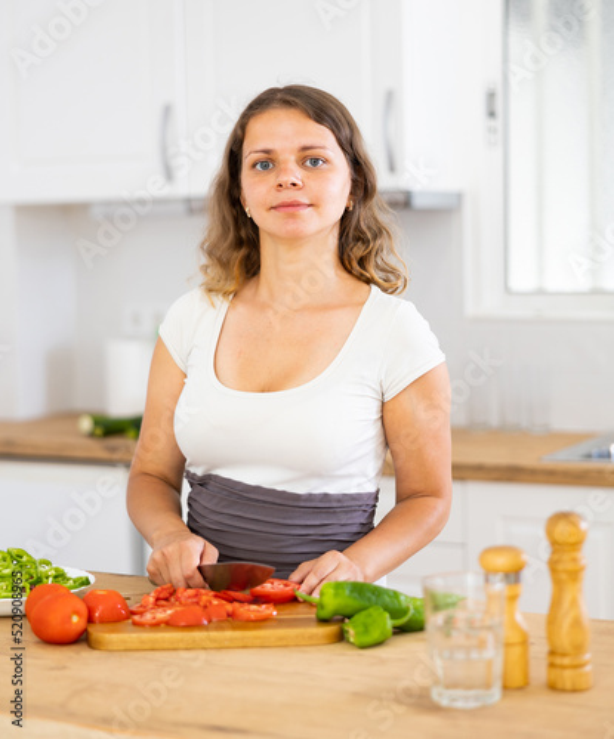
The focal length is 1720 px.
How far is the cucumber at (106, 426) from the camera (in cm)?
357.1
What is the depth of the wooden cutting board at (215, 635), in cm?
183.0
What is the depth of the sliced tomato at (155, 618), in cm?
186.5
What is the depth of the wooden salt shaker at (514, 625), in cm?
167.9
